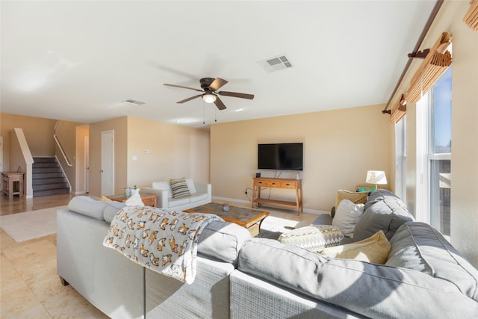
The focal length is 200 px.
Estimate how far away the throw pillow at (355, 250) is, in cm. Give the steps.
Edges: (321, 254), (384, 234)
Actual span ≈ 34.8 cm
Span in the image = √((384 − 321)² + (254 − 234)²) = 66 px
Depth = focal length × actual span ÷ span in the image = 200 × 34.8 ÷ 66 = 105.5 cm
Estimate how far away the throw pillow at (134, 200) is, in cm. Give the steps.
Edges: (124, 203), (143, 203)
Actual span ≈ 21.5 cm
Span in the image = 143 − 124 = 19 px
Depth = focal length × actual span ÷ span in the image = 200 × 21.5 ÷ 19 = 226.3 cm
